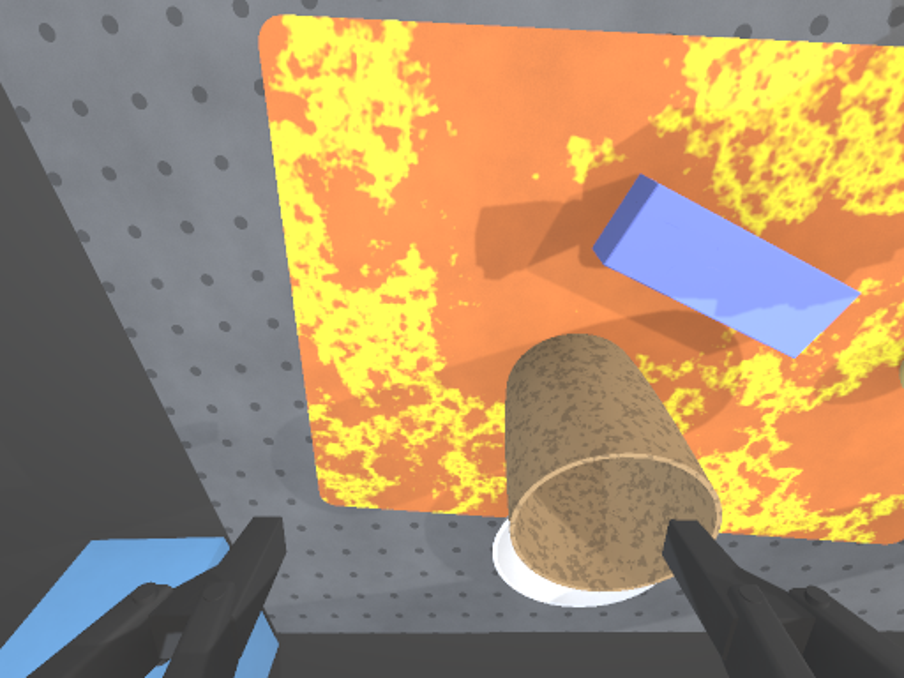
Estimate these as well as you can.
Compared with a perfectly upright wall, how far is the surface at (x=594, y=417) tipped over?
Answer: Around 1 degree
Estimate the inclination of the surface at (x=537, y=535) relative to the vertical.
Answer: Around 0 degrees
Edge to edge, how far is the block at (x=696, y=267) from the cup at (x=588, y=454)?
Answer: Around 1.6 inches
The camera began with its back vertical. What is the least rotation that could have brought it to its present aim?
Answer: Around 60 degrees
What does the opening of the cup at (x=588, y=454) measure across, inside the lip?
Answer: Around 3.3 inches
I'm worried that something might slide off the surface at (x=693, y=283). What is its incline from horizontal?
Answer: Around 0 degrees
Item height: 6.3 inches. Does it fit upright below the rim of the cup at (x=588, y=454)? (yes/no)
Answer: No
